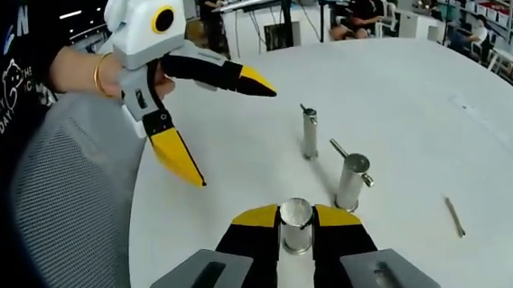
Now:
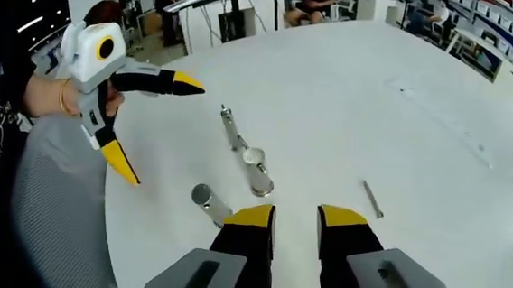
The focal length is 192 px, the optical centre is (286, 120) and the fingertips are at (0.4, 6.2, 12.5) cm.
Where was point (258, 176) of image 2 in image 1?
[349, 190]
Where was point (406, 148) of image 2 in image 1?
[476, 165]
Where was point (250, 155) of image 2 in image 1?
[351, 163]
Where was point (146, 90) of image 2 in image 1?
[204, 82]
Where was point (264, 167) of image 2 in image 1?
[370, 178]
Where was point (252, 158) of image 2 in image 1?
[354, 166]
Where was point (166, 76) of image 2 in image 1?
[231, 69]
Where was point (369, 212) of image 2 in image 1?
[451, 230]
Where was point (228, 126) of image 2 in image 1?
[310, 129]
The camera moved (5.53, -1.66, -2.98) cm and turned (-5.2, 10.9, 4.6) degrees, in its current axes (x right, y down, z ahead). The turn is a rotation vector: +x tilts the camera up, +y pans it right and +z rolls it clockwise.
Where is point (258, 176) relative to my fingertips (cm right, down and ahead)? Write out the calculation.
Match in image 1: (349, 190)
Lens distortion: too large to triangulate
Depth by eye: about 17.6 cm
Right of the camera: about -2.6 cm
Down from the camera: about 5.3 cm
From the fingertips = (right, down, depth) - fingertips = (-2.6, 5.3, 17.6) - (0.4, 6.2, 12.5) = (-3.0, -0.9, 5.1) cm
Between the fingers? no
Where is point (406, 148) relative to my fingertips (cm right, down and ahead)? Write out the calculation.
Match in image 1: (476, 165)
Lens distortion: too large to triangulate
Depth by eye: about 24.7 cm
Right of the camera: about 18.2 cm
Down from the camera: about 4.2 cm
From the fingertips = (right, down, depth) - fingertips = (18.2, 4.2, 24.7) - (0.4, 6.2, 12.5) = (17.8, -2.0, 12.2) cm
Between the fingers? no
